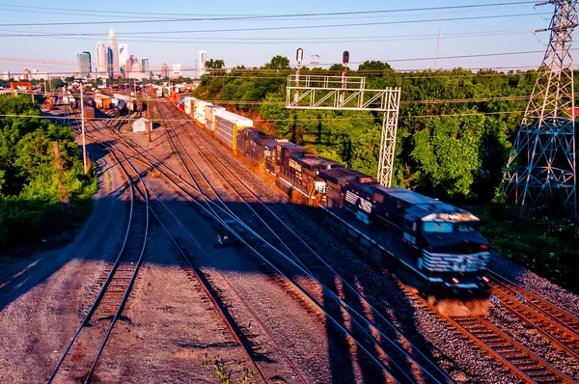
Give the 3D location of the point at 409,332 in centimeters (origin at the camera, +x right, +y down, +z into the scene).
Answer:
(335, 392, 1188)

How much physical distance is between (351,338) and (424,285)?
143 inches

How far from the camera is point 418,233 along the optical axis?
43.9ft

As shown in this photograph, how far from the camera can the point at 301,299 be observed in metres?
13.7

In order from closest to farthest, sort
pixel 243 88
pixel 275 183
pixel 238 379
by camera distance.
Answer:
pixel 238 379
pixel 275 183
pixel 243 88

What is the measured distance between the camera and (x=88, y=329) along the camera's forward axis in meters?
11.5

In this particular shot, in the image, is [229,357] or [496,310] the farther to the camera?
[496,310]

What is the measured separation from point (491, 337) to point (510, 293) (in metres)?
3.43

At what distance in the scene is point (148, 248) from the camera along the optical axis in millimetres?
18219

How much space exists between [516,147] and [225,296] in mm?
25901

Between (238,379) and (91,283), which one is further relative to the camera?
(91,283)

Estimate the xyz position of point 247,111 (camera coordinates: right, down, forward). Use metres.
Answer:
(-6.40, -12.28, 64.81)

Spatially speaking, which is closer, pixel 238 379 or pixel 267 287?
pixel 238 379

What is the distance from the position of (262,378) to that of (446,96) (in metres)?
40.0

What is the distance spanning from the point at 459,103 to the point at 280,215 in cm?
2815

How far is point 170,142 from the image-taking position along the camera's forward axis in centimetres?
4912

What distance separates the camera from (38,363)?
9922 mm

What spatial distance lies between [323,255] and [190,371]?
28.7 feet

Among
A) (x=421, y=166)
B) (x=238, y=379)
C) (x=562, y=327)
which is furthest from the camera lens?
(x=421, y=166)

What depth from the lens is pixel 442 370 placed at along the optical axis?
1014 centimetres

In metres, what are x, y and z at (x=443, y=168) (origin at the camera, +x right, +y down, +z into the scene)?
(12.59, -1.93, 34.78)

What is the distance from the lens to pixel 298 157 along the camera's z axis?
24859 mm

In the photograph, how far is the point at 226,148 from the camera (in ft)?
149
